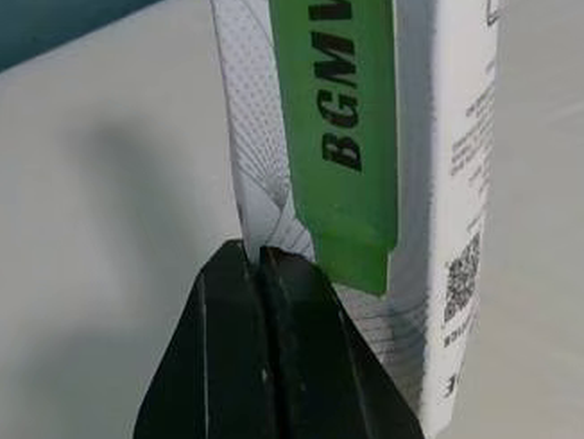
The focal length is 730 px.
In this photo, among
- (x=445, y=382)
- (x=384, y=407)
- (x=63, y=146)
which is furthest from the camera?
(x=63, y=146)

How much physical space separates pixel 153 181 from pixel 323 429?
0.938 feet

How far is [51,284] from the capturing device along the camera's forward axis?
304mm

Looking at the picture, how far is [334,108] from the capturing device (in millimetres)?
92

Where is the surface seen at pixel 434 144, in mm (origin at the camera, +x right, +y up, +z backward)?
(16, 9, -86)

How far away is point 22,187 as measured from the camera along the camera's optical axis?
34.3cm

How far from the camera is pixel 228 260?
0.336 feet

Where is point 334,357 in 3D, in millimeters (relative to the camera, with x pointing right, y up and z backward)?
(4, -15, -83)

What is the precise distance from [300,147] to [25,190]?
276 millimetres

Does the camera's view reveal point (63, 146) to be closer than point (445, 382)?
No

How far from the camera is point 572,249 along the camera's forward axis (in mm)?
326

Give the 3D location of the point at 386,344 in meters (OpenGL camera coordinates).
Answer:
(0.013, -0.017, -0.105)

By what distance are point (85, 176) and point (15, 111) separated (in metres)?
0.069

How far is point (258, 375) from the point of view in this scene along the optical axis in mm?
78

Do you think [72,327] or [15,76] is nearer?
[72,327]

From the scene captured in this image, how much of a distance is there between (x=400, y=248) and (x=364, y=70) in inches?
0.91

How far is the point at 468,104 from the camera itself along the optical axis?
0.289 feet

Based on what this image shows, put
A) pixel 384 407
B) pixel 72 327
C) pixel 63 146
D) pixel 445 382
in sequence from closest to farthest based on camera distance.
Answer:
pixel 384 407 < pixel 445 382 < pixel 72 327 < pixel 63 146

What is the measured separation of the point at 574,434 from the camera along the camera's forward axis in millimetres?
267

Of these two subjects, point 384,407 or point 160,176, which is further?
point 160,176

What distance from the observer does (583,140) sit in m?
0.379

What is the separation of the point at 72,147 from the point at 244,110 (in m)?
0.285

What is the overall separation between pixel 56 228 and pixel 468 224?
262 mm
